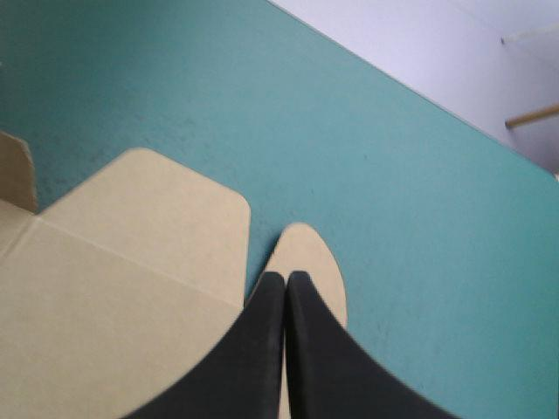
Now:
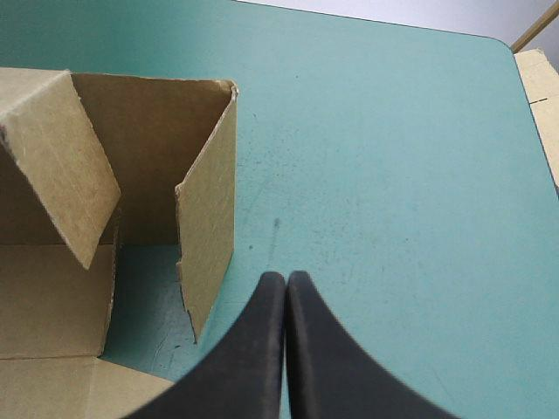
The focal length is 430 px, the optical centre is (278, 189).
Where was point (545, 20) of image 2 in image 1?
[554, 107]
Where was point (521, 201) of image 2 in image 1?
[528, 370]
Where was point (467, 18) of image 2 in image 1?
[486, 73]
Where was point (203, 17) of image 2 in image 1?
[284, 41]
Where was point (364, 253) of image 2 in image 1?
hidden
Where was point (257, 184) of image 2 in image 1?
hidden
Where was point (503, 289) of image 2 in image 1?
out of view
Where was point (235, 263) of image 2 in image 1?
hidden
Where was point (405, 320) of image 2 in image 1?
out of view
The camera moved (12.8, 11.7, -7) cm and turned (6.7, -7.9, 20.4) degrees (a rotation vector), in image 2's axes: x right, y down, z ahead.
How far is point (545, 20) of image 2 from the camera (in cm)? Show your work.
In image 1: (554, 107)
Lens distortion: small
Without the rotation = (554, 107) rotated by (-6.7, 7.9, -20.4) degrees = (593, 44)
Disparity in x = 593 - 545 = 48 px
Pixels from centre = 593 - 278 = 315 px
Depth = (focal length * move right - pixels from centre * move ahead) / disparity = (430 * 12.8 - 315 * (-7)) / 48 = (5504 - (-2205)) / 48 = 7709 / 48 = 160.6 cm
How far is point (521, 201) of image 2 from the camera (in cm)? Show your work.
In image 1: (528, 370)
Lens distortion: small
Without the rotation = (528, 370) rotated by (-6.7, 7.9, -20.4) degrees = (697, 327)
Disparity in x = 697 - 521 = 176 px
Pixels from centre = 697 - 278 = 419 px
Depth = (focal length * move right - pixels from centre * move ahead) / disparity = (430 * 12.8 - 419 * (-7)) / 176 = (5504 - (-2933)) / 176 = 8437 / 176 = 47.9 cm
